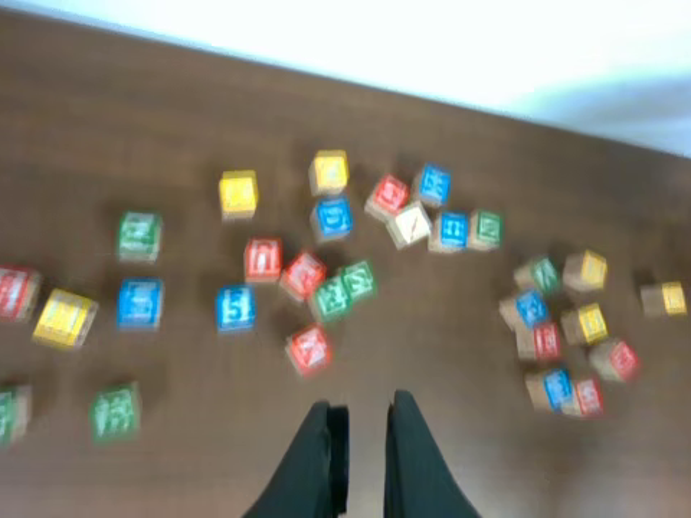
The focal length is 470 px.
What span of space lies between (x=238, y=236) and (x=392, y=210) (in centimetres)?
15.3

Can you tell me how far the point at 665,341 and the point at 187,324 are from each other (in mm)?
558

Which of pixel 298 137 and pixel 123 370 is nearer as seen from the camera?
pixel 123 370

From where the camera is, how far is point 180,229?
0.442m

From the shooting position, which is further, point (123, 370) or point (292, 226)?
point (292, 226)

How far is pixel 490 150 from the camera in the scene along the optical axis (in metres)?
0.549

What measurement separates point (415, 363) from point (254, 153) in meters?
0.269

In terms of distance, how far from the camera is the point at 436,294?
0.498 m

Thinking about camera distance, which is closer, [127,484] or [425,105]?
[127,484]

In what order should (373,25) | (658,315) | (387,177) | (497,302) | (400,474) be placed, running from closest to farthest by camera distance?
(400,474)
(373,25)
(387,177)
(497,302)
(658,315)

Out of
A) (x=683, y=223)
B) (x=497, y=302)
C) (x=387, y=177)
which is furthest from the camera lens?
(x=683, y=223)

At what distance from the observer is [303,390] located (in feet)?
1.457

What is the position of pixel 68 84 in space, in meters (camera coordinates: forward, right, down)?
(0.440, -0.261, -0.165)

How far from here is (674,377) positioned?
1.838ft

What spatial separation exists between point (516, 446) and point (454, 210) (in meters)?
0.261

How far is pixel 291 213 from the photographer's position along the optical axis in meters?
0.473

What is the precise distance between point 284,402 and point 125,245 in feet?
0.652

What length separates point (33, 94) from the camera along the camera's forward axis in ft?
1.412

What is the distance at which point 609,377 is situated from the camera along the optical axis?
53.6 cm

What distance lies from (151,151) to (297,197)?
0.145 m

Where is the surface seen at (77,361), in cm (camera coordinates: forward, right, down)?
(40.0, -23.0, 8.8)

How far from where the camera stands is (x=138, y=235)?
0.402 m

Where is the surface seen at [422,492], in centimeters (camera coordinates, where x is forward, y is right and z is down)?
(6.1, 1.0, 3.1)
